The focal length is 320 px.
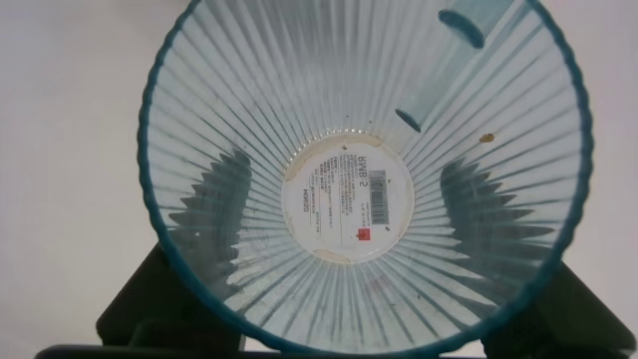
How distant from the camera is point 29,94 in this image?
0.840 ft

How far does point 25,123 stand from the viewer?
25.8cm

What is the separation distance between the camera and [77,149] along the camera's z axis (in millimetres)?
254

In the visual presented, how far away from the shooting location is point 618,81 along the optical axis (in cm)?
24.0

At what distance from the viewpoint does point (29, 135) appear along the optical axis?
10.17 inches

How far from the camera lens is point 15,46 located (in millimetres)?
253

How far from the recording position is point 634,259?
238 mm

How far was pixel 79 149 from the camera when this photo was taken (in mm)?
254
